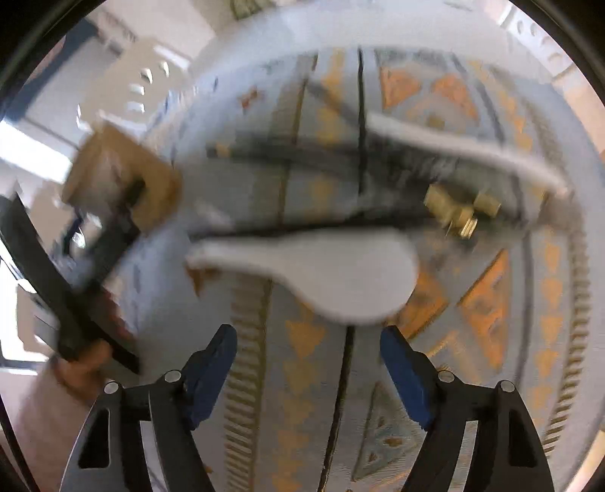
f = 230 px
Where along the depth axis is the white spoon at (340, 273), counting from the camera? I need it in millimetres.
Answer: 142 mm.
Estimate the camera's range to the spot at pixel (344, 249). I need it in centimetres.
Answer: 14.9 cm.
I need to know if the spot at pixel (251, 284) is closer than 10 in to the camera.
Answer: Yes.
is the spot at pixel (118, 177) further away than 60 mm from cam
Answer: Yes.
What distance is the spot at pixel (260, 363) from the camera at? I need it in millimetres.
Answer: 158 mm.
